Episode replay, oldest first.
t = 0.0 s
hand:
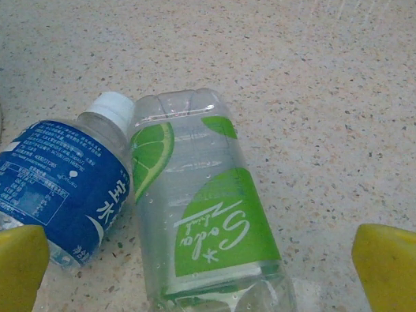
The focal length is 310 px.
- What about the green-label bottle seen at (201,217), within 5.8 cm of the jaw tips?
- Yes
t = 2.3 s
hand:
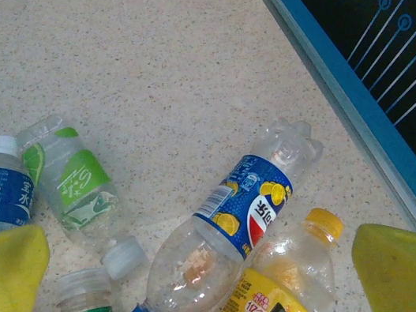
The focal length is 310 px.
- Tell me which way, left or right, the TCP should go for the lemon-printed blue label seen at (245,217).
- I'm going with right.
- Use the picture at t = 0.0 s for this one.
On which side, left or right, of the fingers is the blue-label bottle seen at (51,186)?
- Hmm, left.
